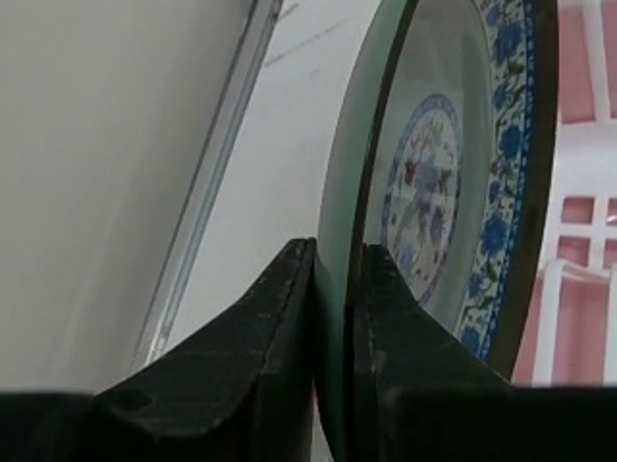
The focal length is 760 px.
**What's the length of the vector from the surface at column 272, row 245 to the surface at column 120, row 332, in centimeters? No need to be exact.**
approx. 11 cm

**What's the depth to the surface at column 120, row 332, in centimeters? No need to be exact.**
approx. 45 cm

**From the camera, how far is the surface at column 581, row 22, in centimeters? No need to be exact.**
approx. 26 cm

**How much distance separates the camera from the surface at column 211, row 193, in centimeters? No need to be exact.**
approx. 46 cm

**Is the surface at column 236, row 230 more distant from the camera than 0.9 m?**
nope

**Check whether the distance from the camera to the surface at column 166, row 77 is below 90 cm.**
yep

